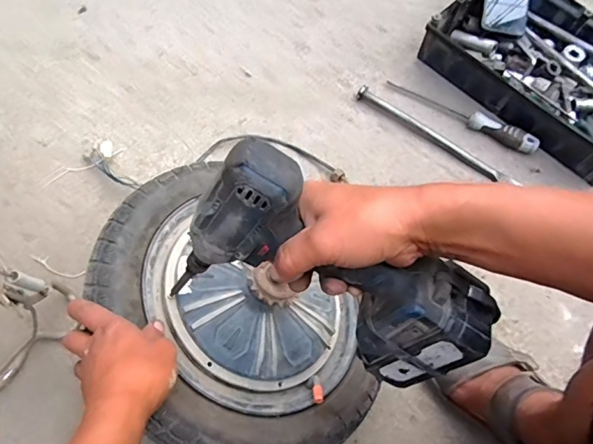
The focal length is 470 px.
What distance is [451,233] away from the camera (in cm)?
32.7

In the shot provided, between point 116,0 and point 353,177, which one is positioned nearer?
point 353,177

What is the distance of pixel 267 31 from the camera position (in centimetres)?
84.3

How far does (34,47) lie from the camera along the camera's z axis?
0.79 metres

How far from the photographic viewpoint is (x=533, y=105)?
73.3 centimetres

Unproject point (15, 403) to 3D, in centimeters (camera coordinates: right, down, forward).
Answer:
(-37.0, 24.0, 59.7)

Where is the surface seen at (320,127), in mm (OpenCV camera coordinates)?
(40, -159, 783)

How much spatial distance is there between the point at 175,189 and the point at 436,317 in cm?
33.2

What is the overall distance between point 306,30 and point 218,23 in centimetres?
16.0

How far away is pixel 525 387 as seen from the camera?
55.6 cm

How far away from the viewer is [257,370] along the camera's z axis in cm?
48.4

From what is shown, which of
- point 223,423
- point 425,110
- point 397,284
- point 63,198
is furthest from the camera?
point 425,110

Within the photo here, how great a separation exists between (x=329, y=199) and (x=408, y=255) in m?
0.07

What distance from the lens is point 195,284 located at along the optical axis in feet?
1.63

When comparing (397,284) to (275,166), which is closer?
(275,166)

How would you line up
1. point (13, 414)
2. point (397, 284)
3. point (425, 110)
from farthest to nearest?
point (425, 110), point (13, 414), point (397, 284)

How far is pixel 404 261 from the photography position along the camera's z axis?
351mm

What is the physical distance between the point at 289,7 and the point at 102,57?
0.35m

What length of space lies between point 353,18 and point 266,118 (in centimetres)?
27.3

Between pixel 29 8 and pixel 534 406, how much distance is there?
99.2 cm

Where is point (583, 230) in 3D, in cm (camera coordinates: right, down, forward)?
(18.1, 0.5, 30.5)

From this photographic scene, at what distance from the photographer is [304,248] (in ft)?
1.11

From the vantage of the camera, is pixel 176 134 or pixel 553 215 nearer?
pixel 553 215
